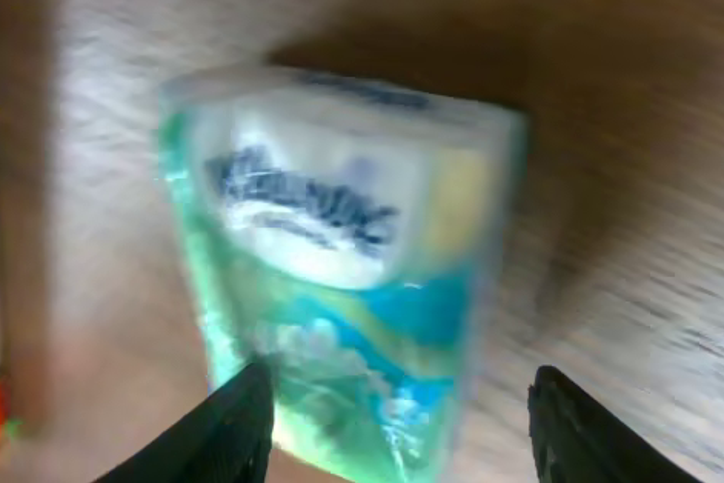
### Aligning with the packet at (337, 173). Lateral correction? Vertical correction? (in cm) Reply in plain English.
Aiming the tool tip at the packet at (337, 173) without moving forward requires 0.9 cm to the left and 4.6 cm up.

